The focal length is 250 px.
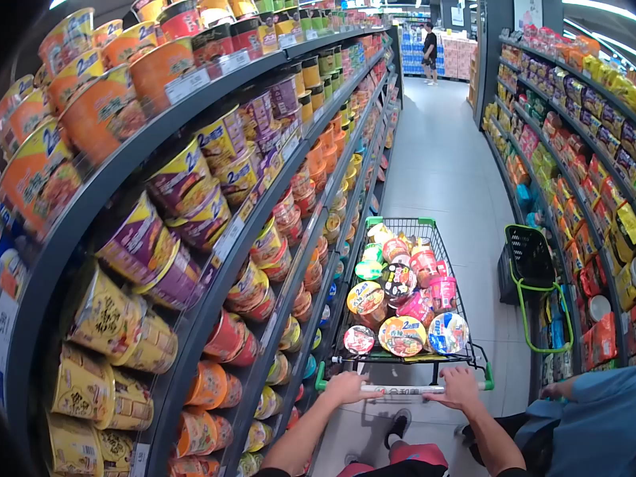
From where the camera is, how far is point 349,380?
55.4 centimetres

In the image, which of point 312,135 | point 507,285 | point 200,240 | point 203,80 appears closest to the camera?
point 203,80

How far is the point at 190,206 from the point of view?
40.4 cm

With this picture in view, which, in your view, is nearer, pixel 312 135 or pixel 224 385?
pixel 224 385

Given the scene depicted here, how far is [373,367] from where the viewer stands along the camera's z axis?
140.0 cm

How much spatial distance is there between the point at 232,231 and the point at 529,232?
2.02 meters

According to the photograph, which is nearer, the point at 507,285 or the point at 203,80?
the point at 203,80

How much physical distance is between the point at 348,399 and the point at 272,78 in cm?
92.5

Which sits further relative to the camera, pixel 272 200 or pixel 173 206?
pixel 272 200

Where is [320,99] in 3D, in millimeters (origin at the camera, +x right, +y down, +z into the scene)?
(-1, -519, 810)

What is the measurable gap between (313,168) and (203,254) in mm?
555

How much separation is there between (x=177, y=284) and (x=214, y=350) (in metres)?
0.20

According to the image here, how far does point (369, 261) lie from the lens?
997 mm

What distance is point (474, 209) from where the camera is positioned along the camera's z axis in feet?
6.85

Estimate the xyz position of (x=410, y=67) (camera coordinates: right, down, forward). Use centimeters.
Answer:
(187.7, -369.4, 404.5)

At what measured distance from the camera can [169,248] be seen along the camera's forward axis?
34.7 centimetres

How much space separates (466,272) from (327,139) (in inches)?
57.59

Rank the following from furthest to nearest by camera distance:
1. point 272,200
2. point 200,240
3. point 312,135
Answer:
point 312,135, point 272,200, point 200,240

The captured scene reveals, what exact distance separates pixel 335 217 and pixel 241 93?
2.309 ft

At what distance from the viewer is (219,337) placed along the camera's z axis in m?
0.48

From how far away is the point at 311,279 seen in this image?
3.117 feet

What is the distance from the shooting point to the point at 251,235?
53.5cm

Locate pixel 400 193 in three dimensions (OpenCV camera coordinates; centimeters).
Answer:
(77.9, -43.2, 222.2)
